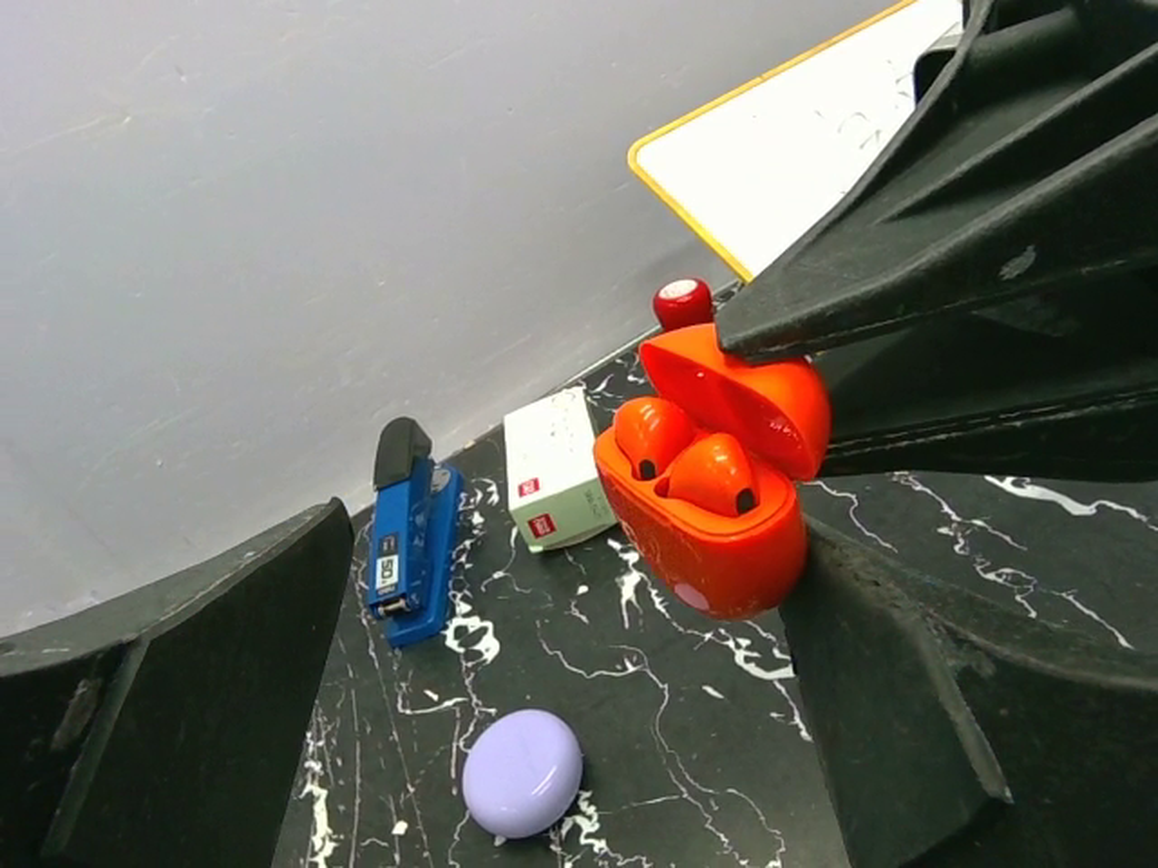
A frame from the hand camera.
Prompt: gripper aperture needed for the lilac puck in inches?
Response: Roughly 1.9 in.

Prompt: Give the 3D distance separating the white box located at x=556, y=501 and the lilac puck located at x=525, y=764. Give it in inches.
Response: Roughly 5.5 in.

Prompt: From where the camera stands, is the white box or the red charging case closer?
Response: The red charging case.

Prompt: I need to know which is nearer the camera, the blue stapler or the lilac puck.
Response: The lilac puck.

